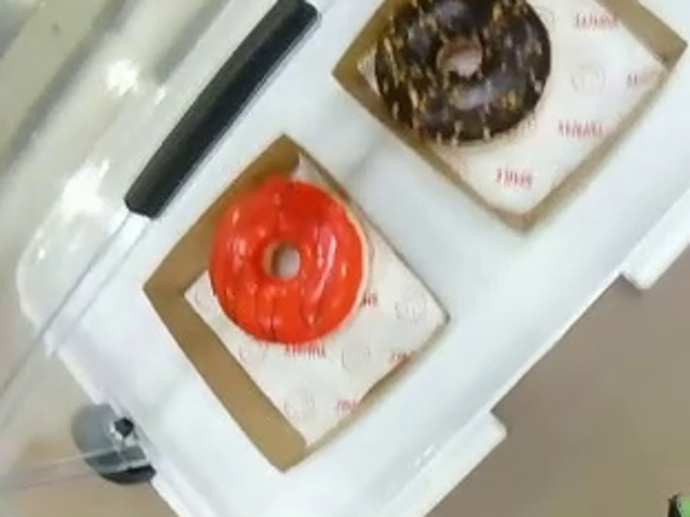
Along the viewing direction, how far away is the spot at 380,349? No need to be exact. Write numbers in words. Forty-four centimetres
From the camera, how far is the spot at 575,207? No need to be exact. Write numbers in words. Forty centimetres
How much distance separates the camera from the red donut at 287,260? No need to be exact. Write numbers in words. Forty-four centimetres
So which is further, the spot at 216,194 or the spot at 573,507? The spot at 216,194
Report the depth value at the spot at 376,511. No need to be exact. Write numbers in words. Forty-three centimetres
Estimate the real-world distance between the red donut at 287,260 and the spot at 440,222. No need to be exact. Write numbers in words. Nine centimetres
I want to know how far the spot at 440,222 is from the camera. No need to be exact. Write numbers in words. Forty-three centimetres
